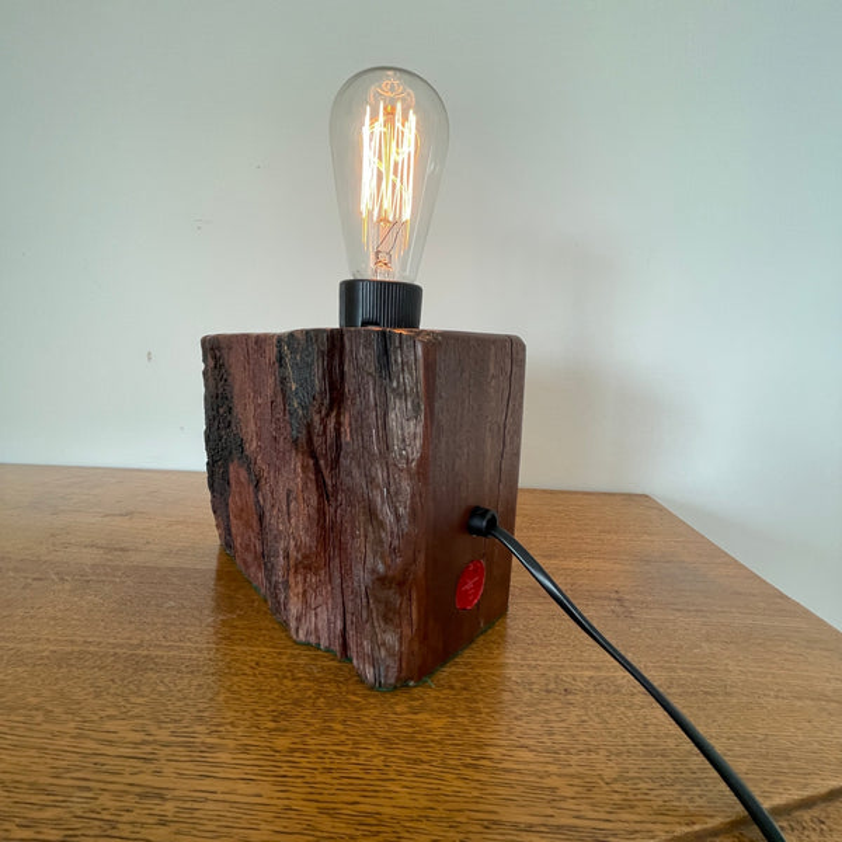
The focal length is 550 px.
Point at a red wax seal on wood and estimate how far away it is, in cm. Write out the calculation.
Pixel: (470, 585)
Endpoints: (462, 609), (477, 559)
Apparent size = √((477 - 462)² + (609 - 559)²) = 52 px
Physical size ≈ 2.3 cm
Distance = focal length × physical size / apparent size = 550 × 2.3 / 52 = 24.3 cm
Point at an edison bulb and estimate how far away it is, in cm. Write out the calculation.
Pixel: (386, 169)
Endpoints: (383, 281), (389, 68)
Apparent size = √((389 - 383)² + (281 - 68)²) = 213 px
Physical size ≈ 12.2 cm
Distance = focal length × physical size / apparent size = 550 × 12.2 / 213 = 31.5 cm
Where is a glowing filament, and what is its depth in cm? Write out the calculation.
Pixel: (386, 184)
Endpoints: (383, 277), (390, 105)
Apparent size = √((390 - 383)² + (277 - 105)²) = 172 px
Physical size ≈ 9.7 cm
Distance = focal length × physical size / apparent size = 550 × 9.7 / 172 = 31.0 cm
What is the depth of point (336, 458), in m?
0.22
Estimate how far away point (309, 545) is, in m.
0.24
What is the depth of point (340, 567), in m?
0.23
